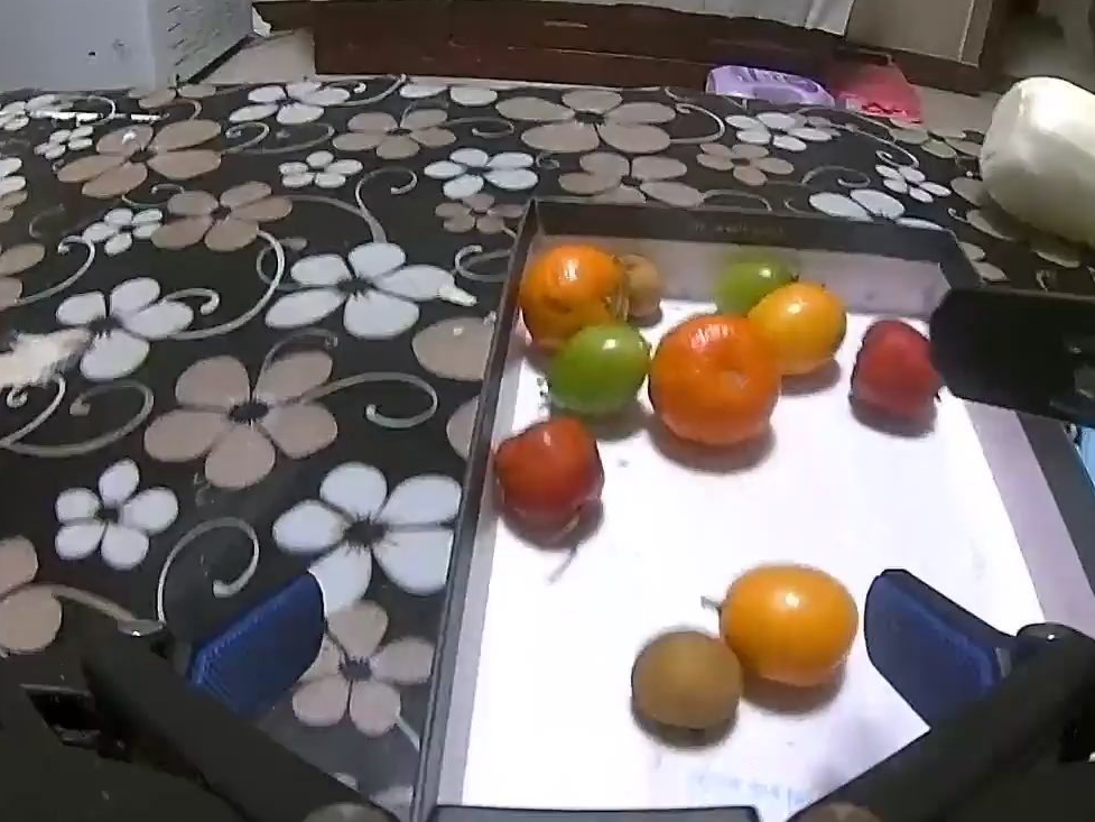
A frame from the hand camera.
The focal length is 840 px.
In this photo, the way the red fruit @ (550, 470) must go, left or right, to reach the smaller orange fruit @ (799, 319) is right.
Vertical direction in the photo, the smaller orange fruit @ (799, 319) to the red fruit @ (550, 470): down.
